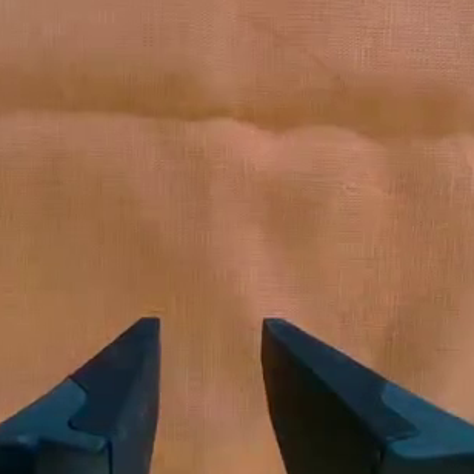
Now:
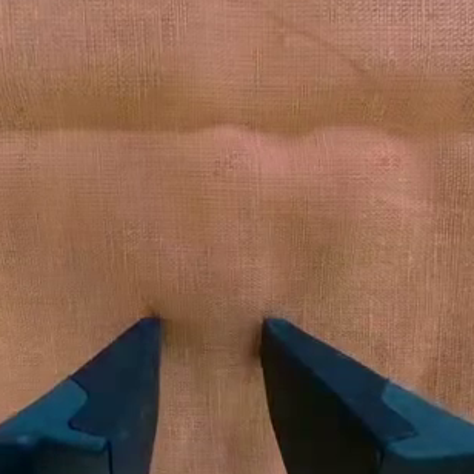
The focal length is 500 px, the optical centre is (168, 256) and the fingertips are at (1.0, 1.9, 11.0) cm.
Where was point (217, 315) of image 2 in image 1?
[213, 284]
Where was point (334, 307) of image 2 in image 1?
[311, 281]
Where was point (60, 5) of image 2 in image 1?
[98, 7]
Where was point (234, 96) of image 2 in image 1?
[235, 93]
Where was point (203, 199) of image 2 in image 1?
[205, 180]
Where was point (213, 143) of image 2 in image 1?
[216, 132]
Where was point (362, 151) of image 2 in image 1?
[337, 147]
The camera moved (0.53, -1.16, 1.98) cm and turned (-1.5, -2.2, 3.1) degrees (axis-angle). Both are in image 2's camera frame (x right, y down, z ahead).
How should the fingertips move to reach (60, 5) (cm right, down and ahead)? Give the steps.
In image 1: (98, 7)
Lens distortion: small
With the camera's turn undone = (98, 7) rotated by (1.5, 2.2, -3.1) degrees = (103, -5)
Disparity in x = 103 − 60 = 43 px
Pixels from centre = 103 − 168 = -65 px
Depth = (focal length × move right − pixels from centre × move ahead) / disparity = (500 × 0.53 − (-65) × 1.98) / 43 = (265 − (-128.7)) / 43 = 393.7 / 43 = 9.2 cm
Right of the camera = (x − centre x) × depth / focal length = (60 − 168) × 9.2 / 500 = -2.0 cm
Down from the camera = (y − centre y) × depth / focal length = (5 − 256) × 9.2 / 500 = -4.6 cm
From the fingertips = (right, down, depth) − fingertips = (-2.0, -4.6, 9.2) − (1.0, 1.9, 11.0) = (-3.0, -6.5, -1.8) cm
If I closed now, would that point be between the fingertips? no
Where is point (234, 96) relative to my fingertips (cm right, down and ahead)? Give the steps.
In image 1: (235, 93)
Lens distortion: small
With the camera's turn undone = (235, 93) rotated by (1.5, 2.2, -3.1) degrees = (246, 73)
Disparity in y = 73 − 96 = -23 px
Pixels from centre = 73 − 256 = -183 px
Depth = (focal length × move down − pixels from centre × move ahead) / disparity = (500 × (-1.16) − (-183) × 1.98) / (-23) = (-580 − (-362.34)) / (-23) = -217.66 / (-23) = 9.5 cm
Right of the camera = (x − centre x) × depth / focal length = (234 − 168) × 9.5 / 500 = 1.3 cm
Down from the camera = (y − centre y) × depth / focal length = (96 − 256) × 9.5 / 500 = -3.0 cm
From the fingertips = (right, down, depth) − fingertips = (1.3, -3.0, 9.5) − (1.0, 1.9, 11.0) = (0.3, -4.9, -1.5) cm
If I closed now, would that point be between the fingertips? no
